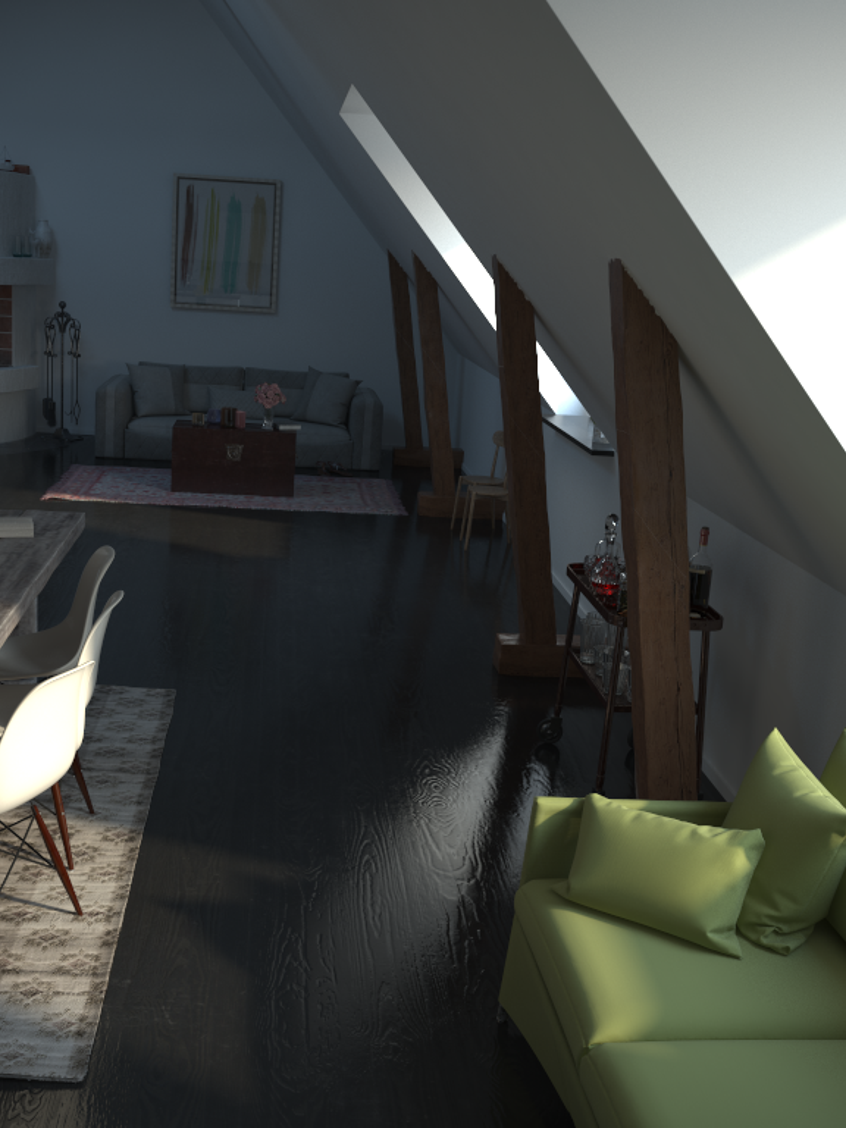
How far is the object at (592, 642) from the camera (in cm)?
487.0
